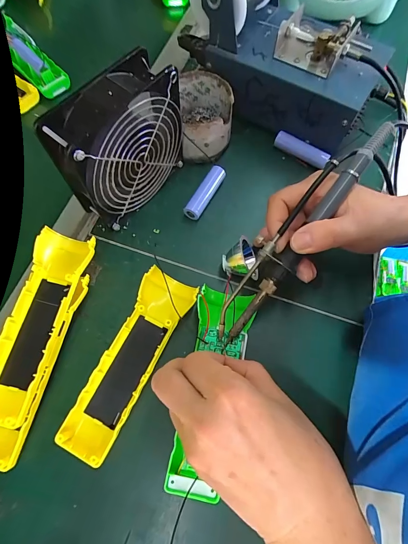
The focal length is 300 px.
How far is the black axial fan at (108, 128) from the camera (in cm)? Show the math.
Edge pixels: (51, 160), (177, 71)
Actual size across the view ≈ 14.6 cm
Size in the image = √((177 − 51)² + (160 − 71)²) = 154 px
Distance from the camera = focal length × actual size ÷ size in the image = 300 × 14.6 ÷ 154 = 28.4 cm
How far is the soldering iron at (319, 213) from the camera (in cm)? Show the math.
Edge pixels: (394, 121), (225, 347)
Actual size across the view ≈ 22.4 cm
Size in the image = √((394 − 225)² + (347 − 121)²) = 282 px
Distance from the camera = focal length × actual size ÷ size in the image = 300 × 22.4 ÷ 282 = 23.8 cm
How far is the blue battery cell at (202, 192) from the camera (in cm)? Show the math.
Edge pixels: (222, 167), (188, 218)
Actual size across the view ≈ 6.7 cm
Size in the image = √((222 − 188)² + (218 − 167)²) = 61 px
Distance from the camera = focal length × actual size ÷ size in the image = 300 × 6.7 ÷ 61 = 33.0 cm
